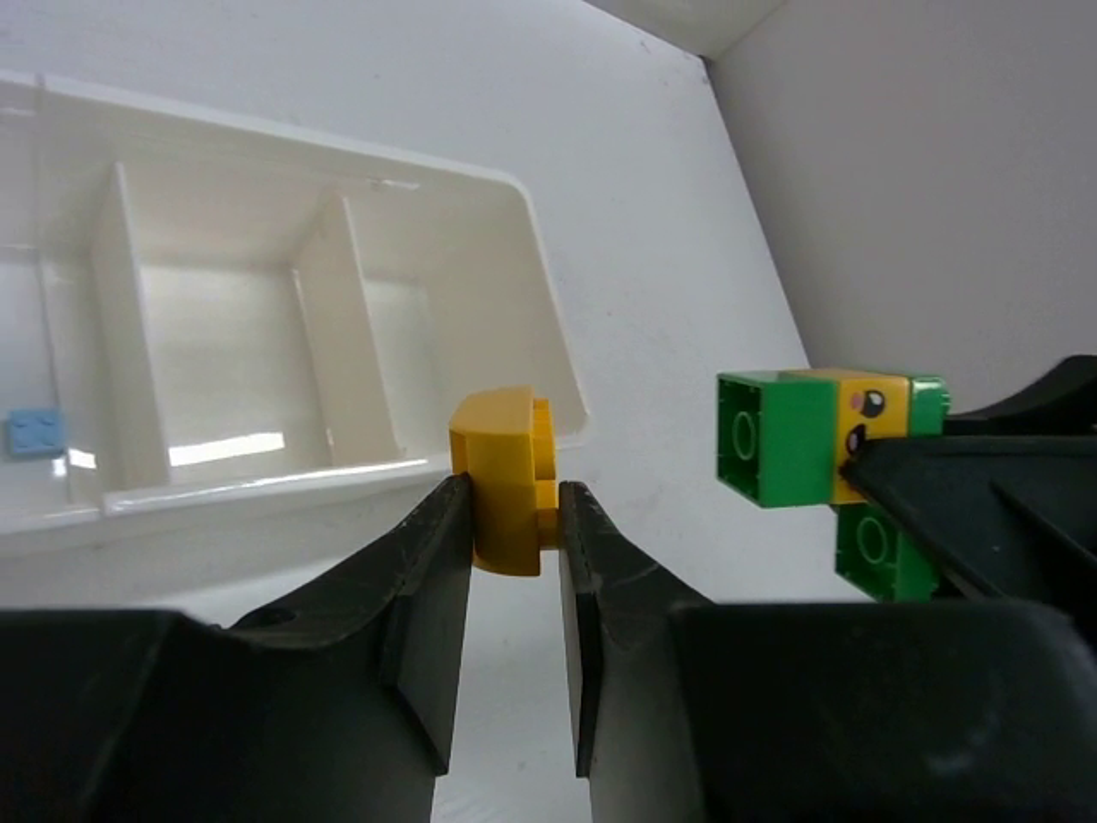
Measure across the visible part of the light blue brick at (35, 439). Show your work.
Physical size ≈ 1.9 cm
Edges: (35, 408), (35, 458)
Apparent size = 458 - 408 = 50 px
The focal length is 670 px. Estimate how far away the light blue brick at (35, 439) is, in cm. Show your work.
Distance from the camera = focal length * physical size / apparent size = 670 * 1.9 / 50 = 25.5 cm
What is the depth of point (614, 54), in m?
0.625
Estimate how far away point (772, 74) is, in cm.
74.1
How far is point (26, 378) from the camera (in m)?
0.256
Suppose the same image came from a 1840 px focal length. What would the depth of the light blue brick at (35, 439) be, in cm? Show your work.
Distance from the camera = focal length * physical size / apparent size = 1840 * 1.9 / 50 = 69.9 cm
